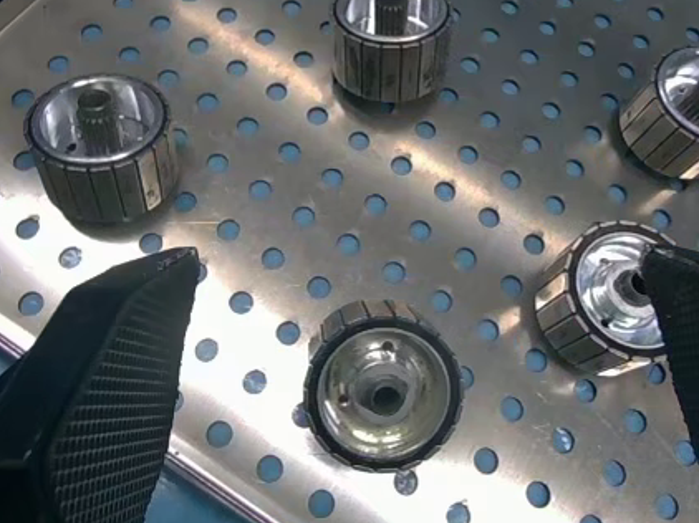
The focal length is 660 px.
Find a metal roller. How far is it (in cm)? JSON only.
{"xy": [98, 128], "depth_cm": 17.5}
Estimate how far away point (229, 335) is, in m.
0.188
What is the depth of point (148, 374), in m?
0.082
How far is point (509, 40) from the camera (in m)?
0.245
